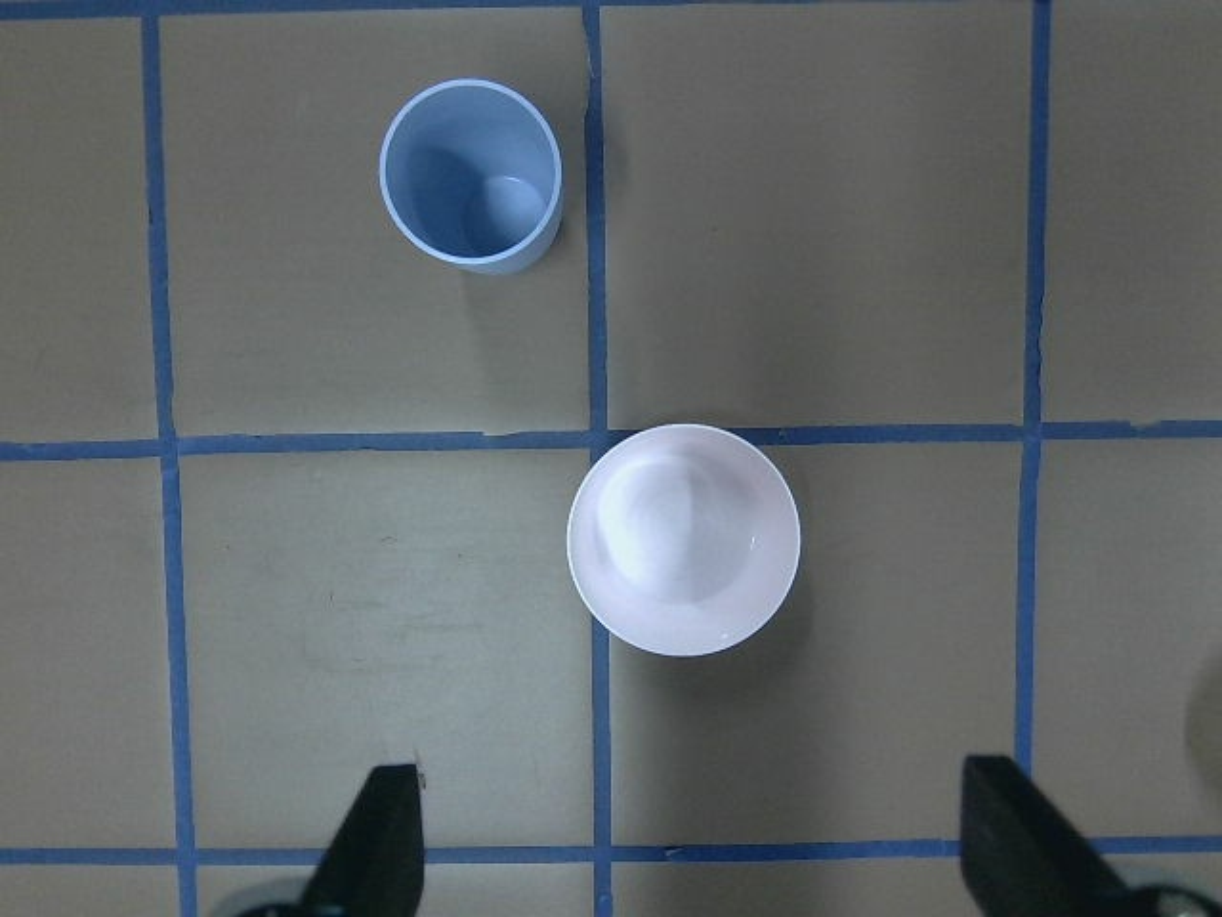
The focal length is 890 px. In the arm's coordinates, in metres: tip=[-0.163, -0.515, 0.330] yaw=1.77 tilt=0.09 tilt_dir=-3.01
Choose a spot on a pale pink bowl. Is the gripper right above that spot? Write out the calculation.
Pale pink bowl: at (682, 541)
Where the gripper would land: (640, 550)
Error right in the picture ≈ 0.024 m
Error up in the picture ≈ 0.004 m
Picture right, in the arm's axes = (cos(yaw), sin(yaw)) = (cos(1.77), sin(1.77)) = (-0.198, 0.980)
Picture up, in the arm's axes = (-sin(yaw), cos(yaw)) = (-0.980, -0.198)
Move = error right × picture right + error up × picture up = 0.024 × (-0.198, 0.980) + 0.004 × (-0.980, -0.198) = (-0.009, 0.023) m
New position = tip + move = (-0.163, -0.515) + (-0.009, 0.023) = (-0.172, -0.492) m
Length of the move = √((-0.009)² + 0.023²) = 0.025 m
Lined up (within 0.02 m)? 0.025 ≥ 0.02, so no
